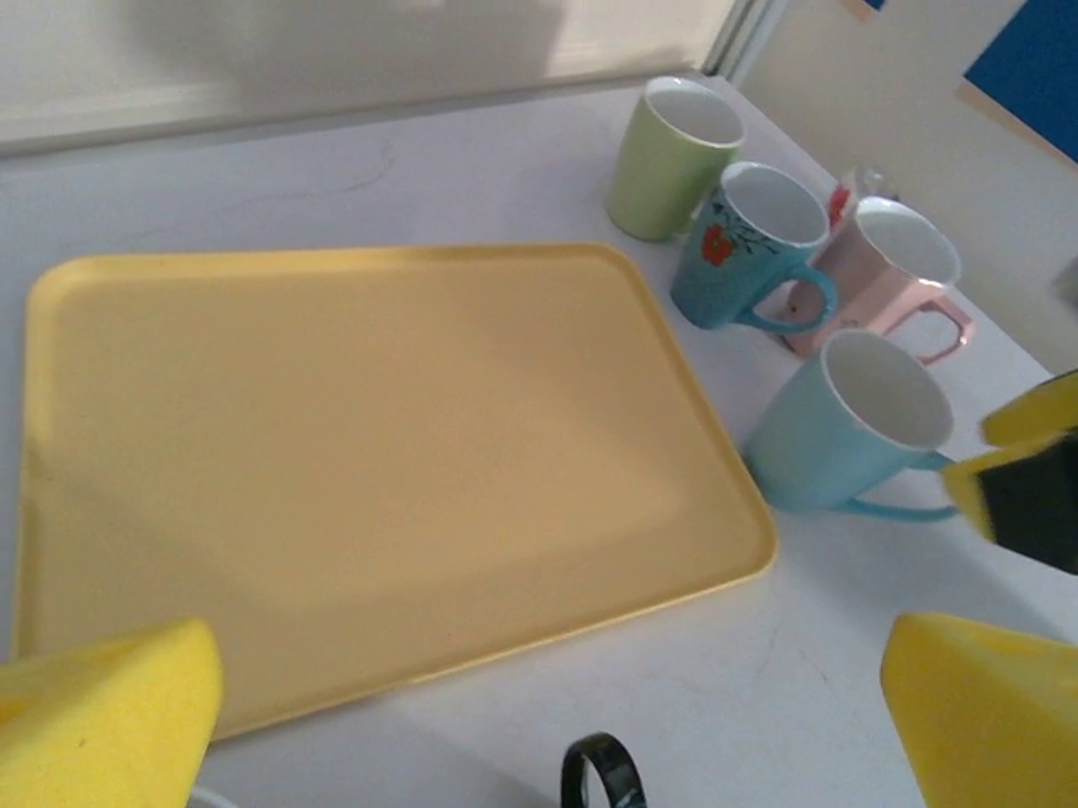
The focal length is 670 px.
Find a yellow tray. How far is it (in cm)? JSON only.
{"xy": [398, 463], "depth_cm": 36.4}
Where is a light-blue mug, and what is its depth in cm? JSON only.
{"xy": [878, 403], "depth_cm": 40.1}
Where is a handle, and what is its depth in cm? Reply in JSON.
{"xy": [802, 273], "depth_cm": 43.7}
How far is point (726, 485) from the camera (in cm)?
42.2
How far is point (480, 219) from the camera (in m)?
0.50
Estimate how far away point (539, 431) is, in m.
0.40
